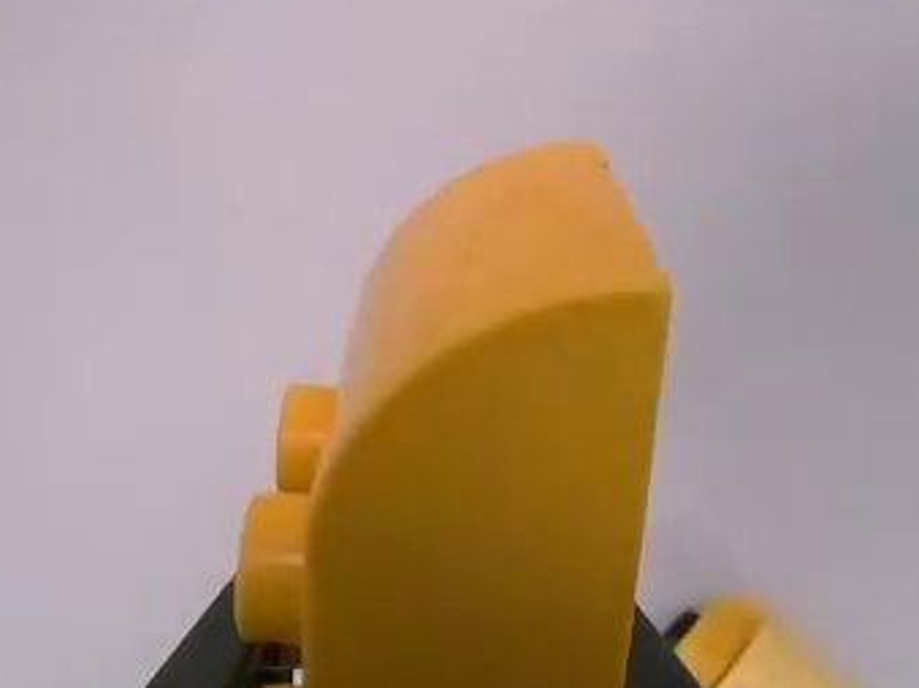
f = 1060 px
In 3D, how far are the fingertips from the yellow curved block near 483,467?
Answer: 3.9 cm.
